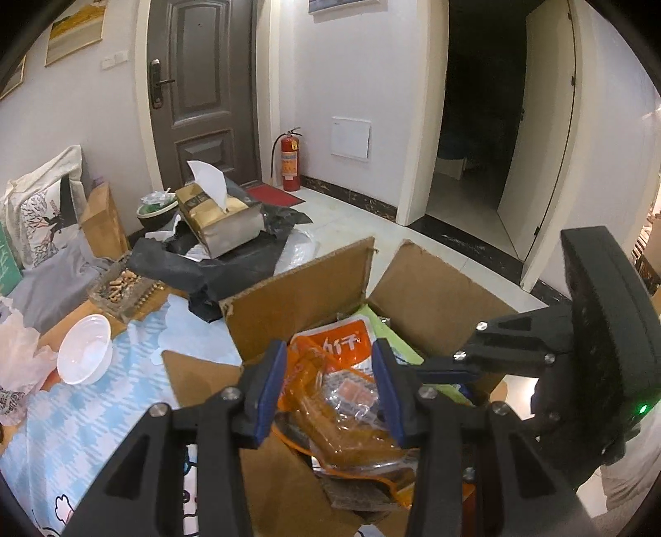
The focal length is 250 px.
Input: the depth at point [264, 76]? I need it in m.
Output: 1.436 meters
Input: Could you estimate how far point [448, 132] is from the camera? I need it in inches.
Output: 88.7 inches
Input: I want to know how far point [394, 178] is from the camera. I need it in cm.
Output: 142.0 centimeters
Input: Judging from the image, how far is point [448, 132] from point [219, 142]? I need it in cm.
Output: 233.6 centimeters
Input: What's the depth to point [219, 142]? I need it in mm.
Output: 1654 millimeters
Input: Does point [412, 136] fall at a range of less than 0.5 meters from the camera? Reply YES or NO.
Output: NO
